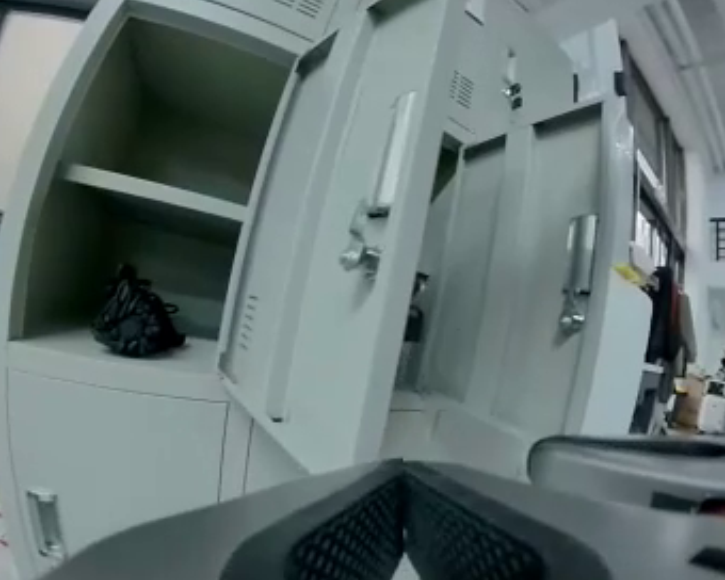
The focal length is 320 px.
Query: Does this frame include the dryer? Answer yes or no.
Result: No
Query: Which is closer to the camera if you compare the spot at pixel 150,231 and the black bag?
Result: black bag
